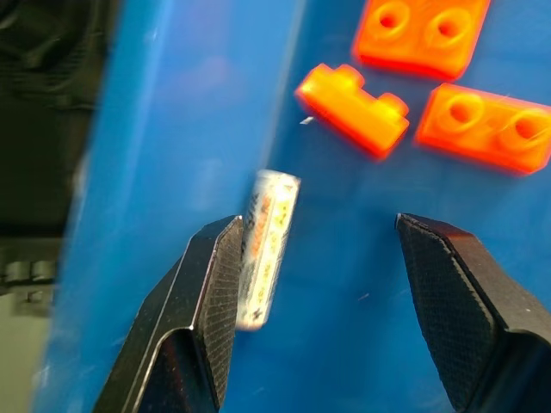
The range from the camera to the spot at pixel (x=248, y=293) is 4.3in.
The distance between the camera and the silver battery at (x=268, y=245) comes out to 4.3in.
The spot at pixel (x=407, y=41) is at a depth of 3.9in.
